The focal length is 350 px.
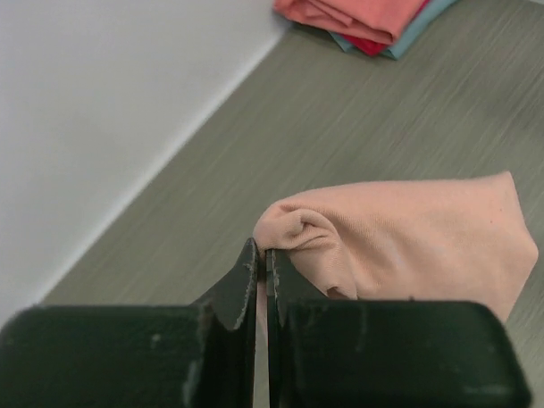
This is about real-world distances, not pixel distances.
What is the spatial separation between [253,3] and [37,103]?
0.37 m

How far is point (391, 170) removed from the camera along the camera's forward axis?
516 mm

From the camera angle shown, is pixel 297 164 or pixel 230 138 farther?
pixel 230 138

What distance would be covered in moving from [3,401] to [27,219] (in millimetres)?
577

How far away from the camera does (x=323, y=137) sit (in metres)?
0.56

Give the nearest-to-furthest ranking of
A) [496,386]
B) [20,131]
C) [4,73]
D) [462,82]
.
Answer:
[496,386] < [4,73] < [20,131] < [462,82]

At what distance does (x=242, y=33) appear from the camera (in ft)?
2.00

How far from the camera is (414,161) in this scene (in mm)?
514

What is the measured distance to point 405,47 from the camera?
579 millimetres

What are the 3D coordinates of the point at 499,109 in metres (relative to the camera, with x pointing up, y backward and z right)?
(0.140, -0.512, 0.337)

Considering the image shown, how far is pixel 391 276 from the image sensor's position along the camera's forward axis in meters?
0.16

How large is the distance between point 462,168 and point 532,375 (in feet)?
0.87

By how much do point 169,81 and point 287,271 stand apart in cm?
52.0

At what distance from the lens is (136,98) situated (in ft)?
1.73

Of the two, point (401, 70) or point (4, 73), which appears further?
point (401, 70)

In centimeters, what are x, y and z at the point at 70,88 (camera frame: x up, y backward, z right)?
(14.8, -44.7, -25.9)

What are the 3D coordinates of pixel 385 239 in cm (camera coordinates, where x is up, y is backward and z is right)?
(-1.6, -15.6, 5.0)

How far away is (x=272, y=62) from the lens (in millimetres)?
648

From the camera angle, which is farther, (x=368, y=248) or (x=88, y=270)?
(x=88, y=270)

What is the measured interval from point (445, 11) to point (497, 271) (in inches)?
23.32

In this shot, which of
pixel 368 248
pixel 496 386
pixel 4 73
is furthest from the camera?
pixel 4 73

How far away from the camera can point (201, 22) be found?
21.19 inches

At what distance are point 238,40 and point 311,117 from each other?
190 millimetres
